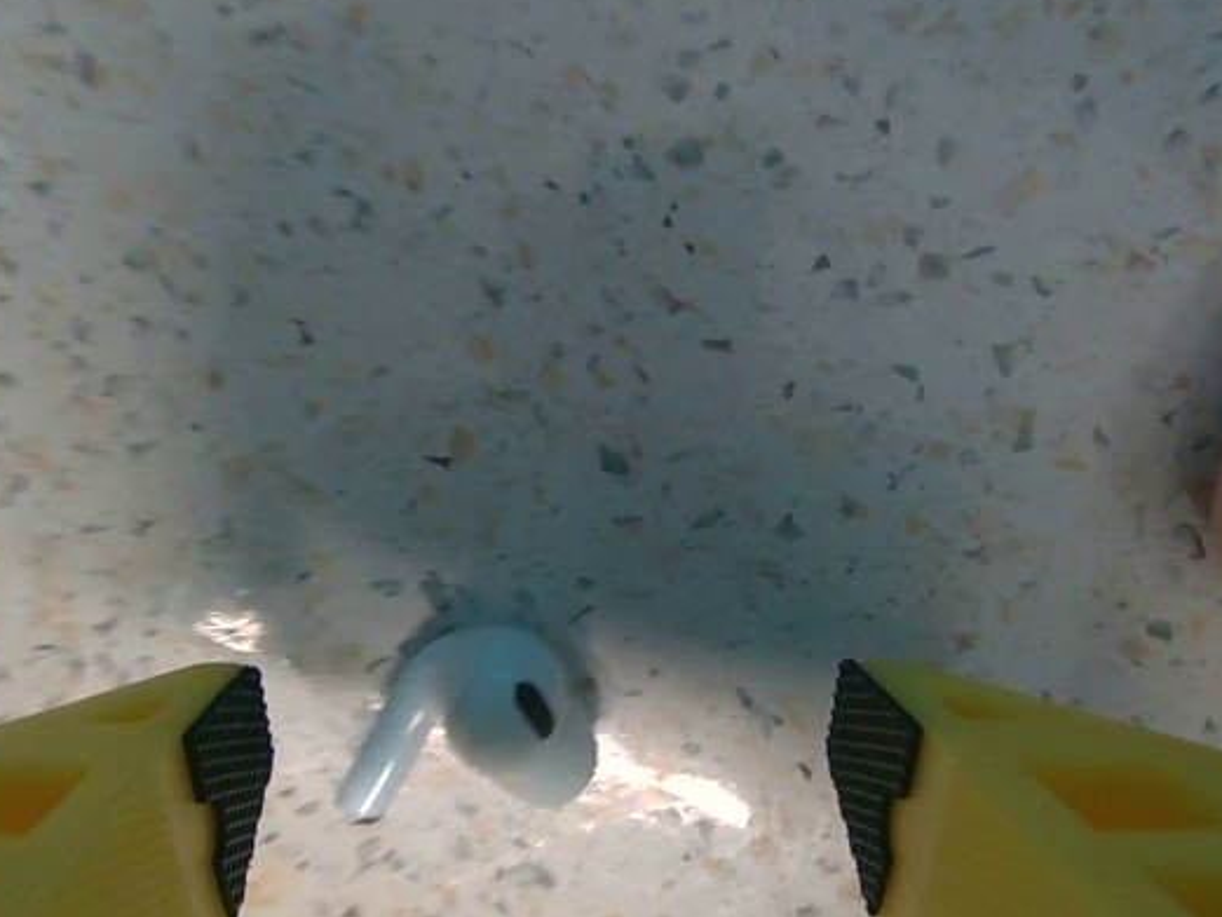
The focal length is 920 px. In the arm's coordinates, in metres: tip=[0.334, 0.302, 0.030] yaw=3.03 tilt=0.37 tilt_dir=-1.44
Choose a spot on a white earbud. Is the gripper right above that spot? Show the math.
White earbud: at (491, 681)
Where the gripper would land: (550, 692)
Offset right in the picture ≈ -0.006 m
Offset up in the picture ≈ 0.002 m
Picture right, in the arm's axes = (cos(yaw), sin(yaw)) = (cos(3.03), sin(3.03)) = (-0.994, 0.111)
Picture up, in the arm's axes = (-sin(yaw), cos(yaw)) = (-0.111, -0.994)
Move = offset right × picture right + offset up × picture up = -0.006 × (-0.994, 0.111) + 0.002 × (-0.111, -0.994) = (0.006, -0.003) m
Goal = tip + move = (0.334, 0.302) + (0.006, -0.003) = (0.340, 0.299) m
Length of the move = √(0.006² + (-0.003)²) = 0.007 m
Lined up (within 0.02 m)? 0.007 < 0.02, so yes
